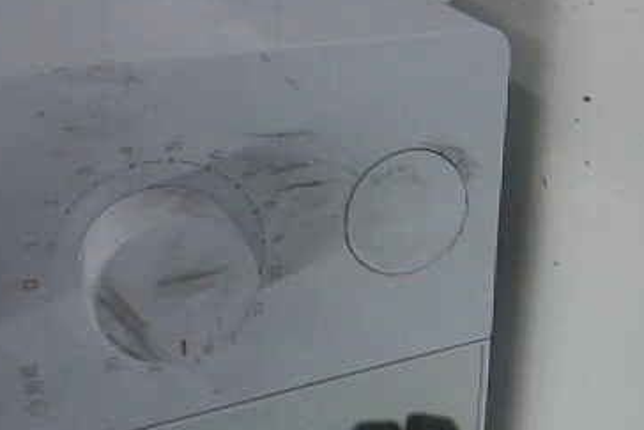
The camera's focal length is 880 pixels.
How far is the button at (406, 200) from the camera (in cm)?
24.1
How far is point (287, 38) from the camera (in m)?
0.208
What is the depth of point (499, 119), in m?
0.231
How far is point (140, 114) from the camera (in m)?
0.193
